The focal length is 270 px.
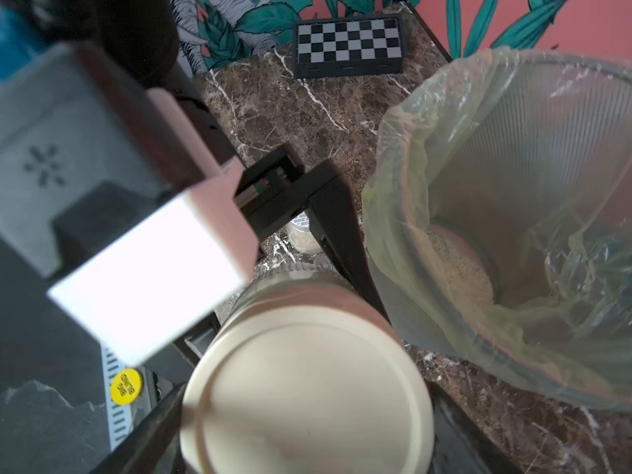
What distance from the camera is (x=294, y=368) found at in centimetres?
8.0

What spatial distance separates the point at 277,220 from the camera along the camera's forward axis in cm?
12.4

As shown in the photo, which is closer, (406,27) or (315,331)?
(315,331)

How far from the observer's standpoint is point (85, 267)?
0.141 feet

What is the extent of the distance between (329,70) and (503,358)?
0.607 m

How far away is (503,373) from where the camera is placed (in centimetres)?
17.3

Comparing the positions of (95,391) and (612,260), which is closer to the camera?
(612,260)

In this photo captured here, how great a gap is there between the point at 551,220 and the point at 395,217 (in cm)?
26.4

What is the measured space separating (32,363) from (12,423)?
0.279ft

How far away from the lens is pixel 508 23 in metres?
0.518

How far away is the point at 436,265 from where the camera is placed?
0.184 meters

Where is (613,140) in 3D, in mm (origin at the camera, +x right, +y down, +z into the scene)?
(276, -84, 263)

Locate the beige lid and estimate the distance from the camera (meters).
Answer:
(304, 394), 0.080 meters

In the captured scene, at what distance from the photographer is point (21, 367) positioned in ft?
1.401

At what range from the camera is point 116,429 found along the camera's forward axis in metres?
0.395

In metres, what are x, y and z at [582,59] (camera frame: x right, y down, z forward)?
(0.229, -0.143, 0.246)

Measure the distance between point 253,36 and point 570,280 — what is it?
30.00 inches

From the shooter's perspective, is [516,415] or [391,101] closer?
[516,415]
